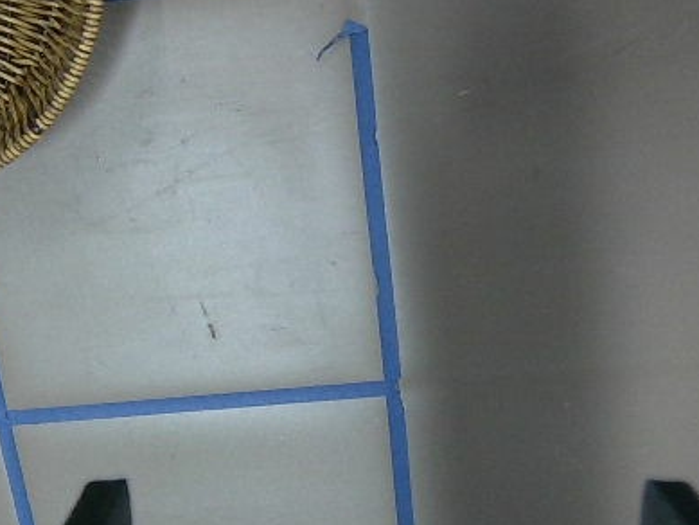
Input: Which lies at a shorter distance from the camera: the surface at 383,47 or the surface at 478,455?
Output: The surface at 383,47 is nearer.
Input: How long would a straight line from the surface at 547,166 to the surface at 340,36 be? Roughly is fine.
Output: I'd say 5 inches.
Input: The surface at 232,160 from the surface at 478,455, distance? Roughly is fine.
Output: My estimate is 9 inches.
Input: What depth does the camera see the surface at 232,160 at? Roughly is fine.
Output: It's 18 inches away.
